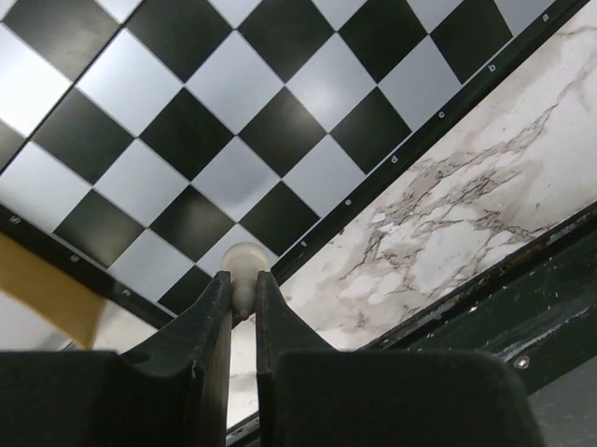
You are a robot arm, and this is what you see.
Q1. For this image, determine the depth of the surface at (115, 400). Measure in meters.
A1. 0.03 m

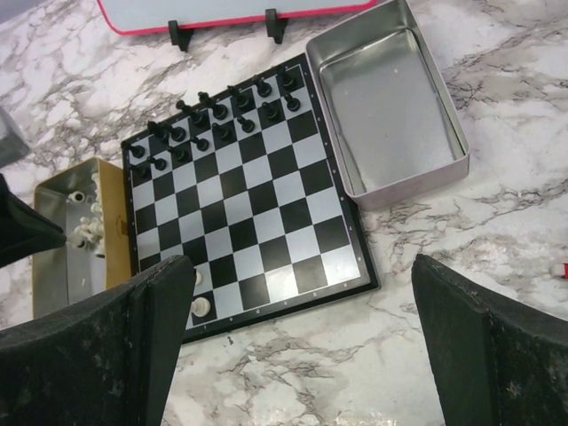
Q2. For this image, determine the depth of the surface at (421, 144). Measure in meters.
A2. 0.38 m

